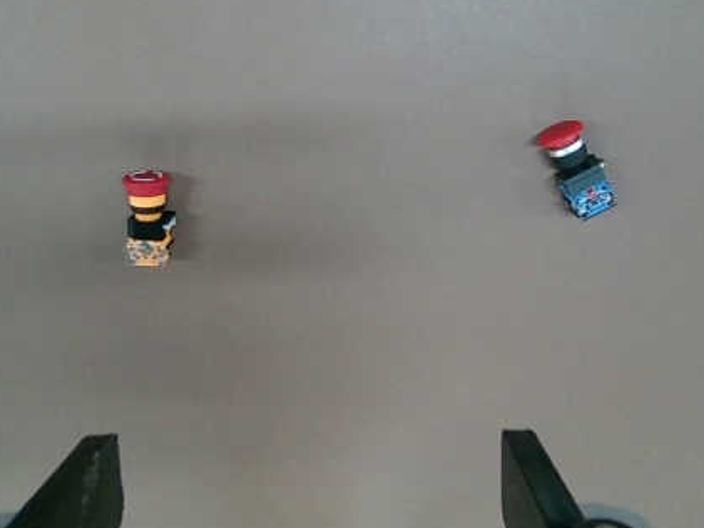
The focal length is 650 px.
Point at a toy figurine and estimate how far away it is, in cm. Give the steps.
Pixel: (586, 187)
Opposite edges: (555, 123), (600, 213)
Apparent size = sqrt((600 - 555)^2 + (213 - 123)^2) = 101 px
True size: about 8.3 cm
Depth = focal length * true size / apparent size = 650 * 8.3 / 101 = 53.4 cm
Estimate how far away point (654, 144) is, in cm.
54.7
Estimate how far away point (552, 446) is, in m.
0.618
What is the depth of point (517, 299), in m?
0.582
